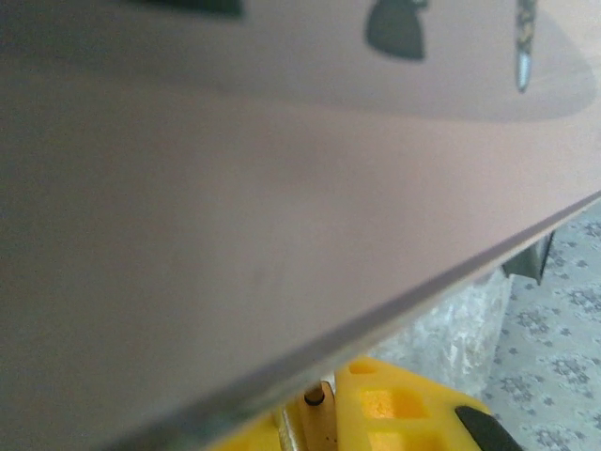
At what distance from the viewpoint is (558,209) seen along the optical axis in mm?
260

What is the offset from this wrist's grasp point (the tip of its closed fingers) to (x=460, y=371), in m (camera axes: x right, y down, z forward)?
(0.198, 0.146, 0.359)

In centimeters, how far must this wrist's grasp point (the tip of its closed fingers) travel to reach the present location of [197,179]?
5.5

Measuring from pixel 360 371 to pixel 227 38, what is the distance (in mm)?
96

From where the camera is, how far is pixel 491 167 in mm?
203

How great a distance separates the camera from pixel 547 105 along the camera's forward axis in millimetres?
262

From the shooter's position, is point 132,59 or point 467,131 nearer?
point 132,59

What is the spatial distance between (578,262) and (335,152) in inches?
24.60

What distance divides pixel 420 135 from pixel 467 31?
0.08m

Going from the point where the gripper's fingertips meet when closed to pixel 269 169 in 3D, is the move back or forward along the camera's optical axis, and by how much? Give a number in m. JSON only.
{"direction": "forward", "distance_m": 0.020}

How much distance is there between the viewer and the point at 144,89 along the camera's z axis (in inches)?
3.65

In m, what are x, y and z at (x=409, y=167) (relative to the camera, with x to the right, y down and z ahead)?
(0.047, -0.025, 0.157)

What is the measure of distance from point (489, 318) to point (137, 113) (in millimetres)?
537

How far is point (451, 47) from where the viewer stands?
0.18 m

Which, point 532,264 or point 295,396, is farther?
point 532,264

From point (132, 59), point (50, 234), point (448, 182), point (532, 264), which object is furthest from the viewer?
point (532, 264)

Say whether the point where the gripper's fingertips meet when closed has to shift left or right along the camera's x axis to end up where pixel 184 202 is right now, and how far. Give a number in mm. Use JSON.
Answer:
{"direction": "left", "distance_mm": 31}

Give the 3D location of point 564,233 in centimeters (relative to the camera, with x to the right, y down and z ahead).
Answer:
(43.6, 1.3, 59.6)

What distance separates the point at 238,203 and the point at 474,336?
1.497 ft

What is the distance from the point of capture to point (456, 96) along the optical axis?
0.615 feet

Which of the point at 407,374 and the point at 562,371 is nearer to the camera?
the point at 407,374

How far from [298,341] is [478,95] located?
18.0 cm

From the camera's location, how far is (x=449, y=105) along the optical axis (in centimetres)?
18.2

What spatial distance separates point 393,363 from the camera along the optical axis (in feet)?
0.94

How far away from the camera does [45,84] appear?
3.11 inches

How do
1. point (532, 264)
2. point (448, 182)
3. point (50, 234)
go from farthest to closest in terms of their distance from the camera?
1. point (532, 264)
2. point (448, 182)
3. point (50, 234)

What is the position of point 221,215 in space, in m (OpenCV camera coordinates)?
(-0.021, -0.003, 0.098)
